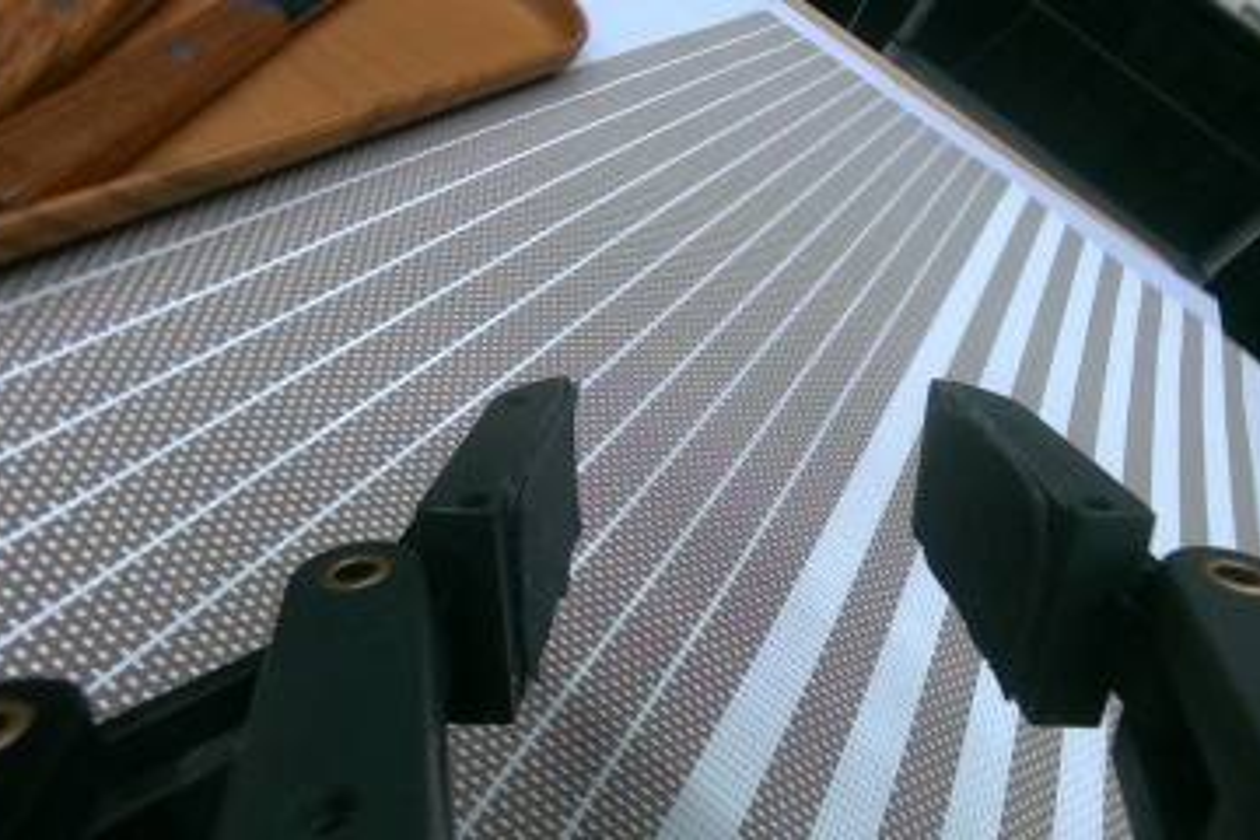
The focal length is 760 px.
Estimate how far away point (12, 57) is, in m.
0.146
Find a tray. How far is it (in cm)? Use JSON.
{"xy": [386, 61], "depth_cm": 21.3}
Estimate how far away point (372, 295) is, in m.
0.163
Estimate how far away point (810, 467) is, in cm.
18.6
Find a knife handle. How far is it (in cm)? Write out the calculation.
Position in the image: (85, 131)
Endpoints: (95, 66), (142, 149)
Apparent span = √((142 - 95)² + (149 - 66)²) = 95 px
Actual span ≈ 1.9 cm
Distance = focal length × actual span / apparent span = 760 × 1.9 / 95 = 15.2 cm
